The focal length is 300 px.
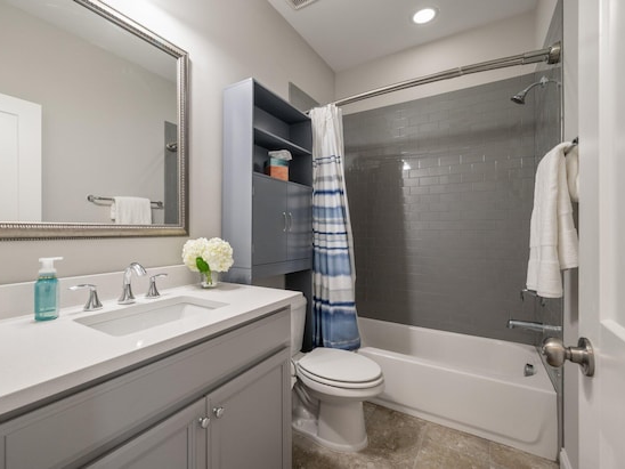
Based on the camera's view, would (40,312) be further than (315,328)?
No

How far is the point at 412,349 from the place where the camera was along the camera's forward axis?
2.50m

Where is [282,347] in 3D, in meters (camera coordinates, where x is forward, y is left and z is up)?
(1.18, 0.13, -0.45)

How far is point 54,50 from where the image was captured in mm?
958

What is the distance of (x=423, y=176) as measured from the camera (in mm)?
2539

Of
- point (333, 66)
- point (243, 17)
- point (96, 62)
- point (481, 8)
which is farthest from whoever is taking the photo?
point (333, 66)

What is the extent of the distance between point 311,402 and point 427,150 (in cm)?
209

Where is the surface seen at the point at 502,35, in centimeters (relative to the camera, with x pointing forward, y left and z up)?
(225, -136, 144)

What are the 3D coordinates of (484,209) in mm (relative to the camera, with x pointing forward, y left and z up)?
(2334, -1284, 189)

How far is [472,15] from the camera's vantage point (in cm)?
216

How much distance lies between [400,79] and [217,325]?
2553 millimetres

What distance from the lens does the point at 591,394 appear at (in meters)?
0.58

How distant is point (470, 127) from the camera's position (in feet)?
7.81

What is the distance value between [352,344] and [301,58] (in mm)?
2166

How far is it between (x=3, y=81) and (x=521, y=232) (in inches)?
111

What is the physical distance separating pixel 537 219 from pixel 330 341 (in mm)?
1317

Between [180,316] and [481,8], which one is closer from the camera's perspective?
[180,316]

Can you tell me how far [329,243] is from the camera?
6.57 ft

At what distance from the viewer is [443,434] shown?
1749 mm

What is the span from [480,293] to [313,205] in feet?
4.77

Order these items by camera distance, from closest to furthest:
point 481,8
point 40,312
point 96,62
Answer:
1. point 40,312
2. point 96,62
3. point 481,8

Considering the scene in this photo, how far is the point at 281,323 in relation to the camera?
116 centimetres
